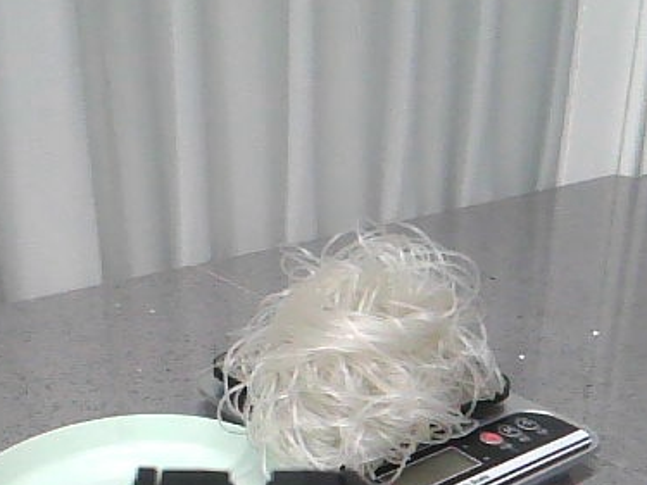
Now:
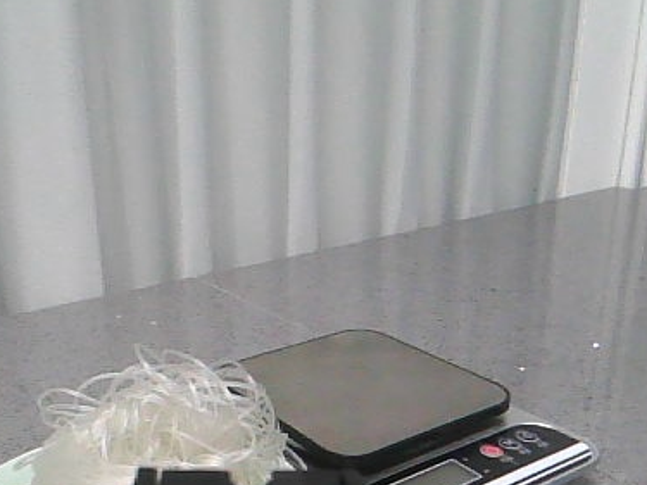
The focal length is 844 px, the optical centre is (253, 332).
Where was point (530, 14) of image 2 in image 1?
[530, 1]
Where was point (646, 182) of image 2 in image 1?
[645, 169]
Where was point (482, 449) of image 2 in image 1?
[482, 437]
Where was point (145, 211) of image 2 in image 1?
[144, 199]
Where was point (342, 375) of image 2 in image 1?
hidden
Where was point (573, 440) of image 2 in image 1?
[573, 428]
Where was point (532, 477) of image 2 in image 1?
[531, 464]
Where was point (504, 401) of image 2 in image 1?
[504, 388]
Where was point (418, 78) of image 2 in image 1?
[418, 65]
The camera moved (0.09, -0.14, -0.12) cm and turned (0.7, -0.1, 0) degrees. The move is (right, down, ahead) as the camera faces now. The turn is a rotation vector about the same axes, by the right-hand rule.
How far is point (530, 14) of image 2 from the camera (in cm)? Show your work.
Match in image 1: (530, 1)
Lens distortion: small
With the camera's turn undone = (530, 1) rotated by (-0.7, 0.1, 0) degrees = (530, 13)
Shift in y = 13 - 14 = -1 px, too small to triangulate
Depth ≈ 103.2 cm
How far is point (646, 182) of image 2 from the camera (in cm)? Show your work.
Match in image 1: (645, 169)
Lens distortion: small
With the camera's turn undone = (645, 169) rotated by (-0.7, 0.1, 0) degrees = (646, 180)
Shift in y = 180 - 182 = -2 px, too small to triangulate
Depth ≈ 121.1 cm
